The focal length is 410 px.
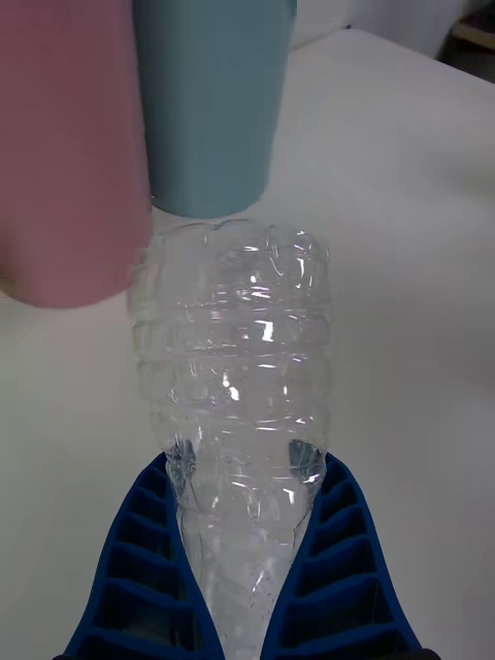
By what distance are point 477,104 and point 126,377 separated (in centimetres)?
64.2

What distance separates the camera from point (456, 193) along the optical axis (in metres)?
0.46

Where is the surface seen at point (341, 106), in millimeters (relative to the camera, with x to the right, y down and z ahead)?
(133, -313, 559)

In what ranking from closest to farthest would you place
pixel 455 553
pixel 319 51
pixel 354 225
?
pixel 455 553 → pixel 354 225 → pixel 319 51

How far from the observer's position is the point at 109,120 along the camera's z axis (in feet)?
0.83

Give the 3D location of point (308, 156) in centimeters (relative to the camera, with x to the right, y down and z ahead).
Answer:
(7.6, -21.2, 48.7)

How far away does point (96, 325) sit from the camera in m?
0.33

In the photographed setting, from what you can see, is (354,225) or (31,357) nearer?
(31,357)

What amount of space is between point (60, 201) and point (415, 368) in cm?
28.8

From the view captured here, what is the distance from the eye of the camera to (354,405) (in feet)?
0.99

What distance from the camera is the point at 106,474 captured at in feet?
0.88

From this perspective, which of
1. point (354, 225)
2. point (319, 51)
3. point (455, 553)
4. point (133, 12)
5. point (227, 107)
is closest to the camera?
point (455, 553)

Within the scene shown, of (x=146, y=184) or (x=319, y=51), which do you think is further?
(x=319, y=51)

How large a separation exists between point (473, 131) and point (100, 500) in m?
0.63

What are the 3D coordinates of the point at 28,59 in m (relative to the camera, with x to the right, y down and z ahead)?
(-0.106, -0.133, 0.196)

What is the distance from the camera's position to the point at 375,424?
0.963 feet

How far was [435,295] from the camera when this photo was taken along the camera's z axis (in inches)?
14.55

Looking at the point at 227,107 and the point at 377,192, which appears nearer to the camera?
the point at 227,107

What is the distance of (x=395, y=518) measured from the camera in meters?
0.25

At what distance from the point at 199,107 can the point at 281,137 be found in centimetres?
20.3

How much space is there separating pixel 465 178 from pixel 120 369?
17.82 inches

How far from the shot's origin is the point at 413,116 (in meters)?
0.56

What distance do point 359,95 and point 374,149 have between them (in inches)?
5.29
